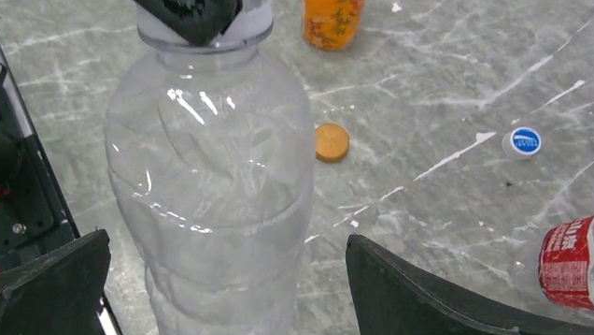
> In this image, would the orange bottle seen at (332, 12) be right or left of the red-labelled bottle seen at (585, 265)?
left
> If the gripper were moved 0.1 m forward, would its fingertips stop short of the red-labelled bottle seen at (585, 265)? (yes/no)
No.
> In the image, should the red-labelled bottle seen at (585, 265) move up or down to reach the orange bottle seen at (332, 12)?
up
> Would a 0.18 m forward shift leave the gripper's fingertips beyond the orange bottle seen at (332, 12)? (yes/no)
No.
